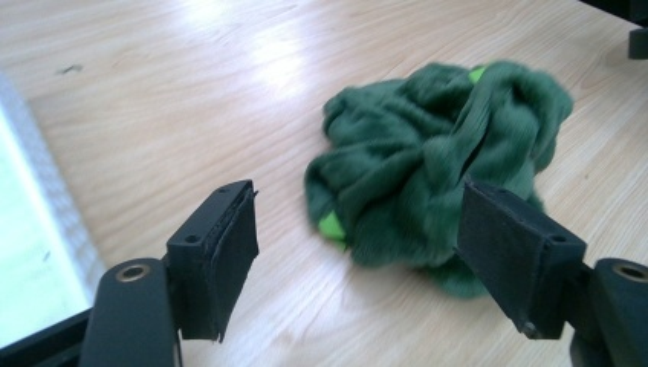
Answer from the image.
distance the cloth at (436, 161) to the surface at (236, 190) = 100 mm
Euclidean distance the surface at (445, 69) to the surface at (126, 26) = 311 mm
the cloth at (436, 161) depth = 156 mm
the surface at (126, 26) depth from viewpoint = 330 mm
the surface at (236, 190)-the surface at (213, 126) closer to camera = the surface at (236, 190)
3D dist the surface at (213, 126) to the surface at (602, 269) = 246 mm
